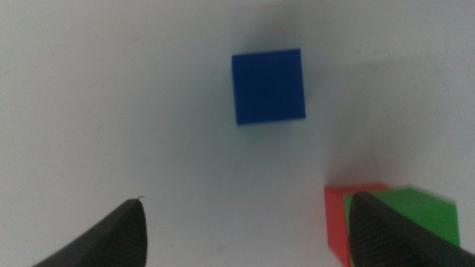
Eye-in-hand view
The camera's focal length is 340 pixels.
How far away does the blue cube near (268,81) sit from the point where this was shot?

It's roughly 235 mm from the lens.

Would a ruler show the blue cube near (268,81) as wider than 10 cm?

No

